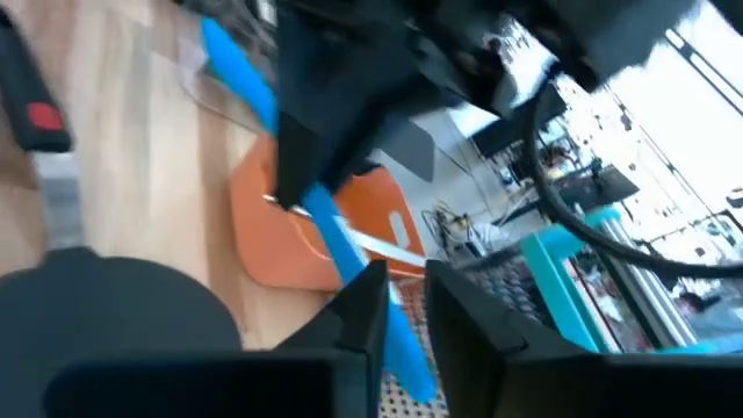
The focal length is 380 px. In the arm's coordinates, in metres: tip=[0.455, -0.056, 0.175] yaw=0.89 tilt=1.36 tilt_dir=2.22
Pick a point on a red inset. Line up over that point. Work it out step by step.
Red inset: pixel (44, 116)
Going straight down, the gripper lands: below the picture
Gap right in the picture ≈ -0.124 m
Gap up in the picture ≈ 0.130 m
Picture right, in the arm's axes = (cos(yaw), sin(yaw)) = (cos(0.89), sin(0.89)) = (0.629, 0.777)
Picture up, in the arm's axes = (-sin(yaw), cos(yaw)) = (-0.777, 0.629)
Move = gap right * picture right + gap up * picture up = -0.124 * (0.629, 0.777) + 0.130 * (-0.777, 0.629) = (-0.179, -0.015) m
New position = tip + move = (0.455, -0.056) + (-0.179, -0.015) = (0.276, -0.071) m
Length of the move = sqrt((-0.179)^2 + (-0.015)^2) = 0.180 m
Lined up already (within 0.02 m)? 0.180 >= 0.02, so no
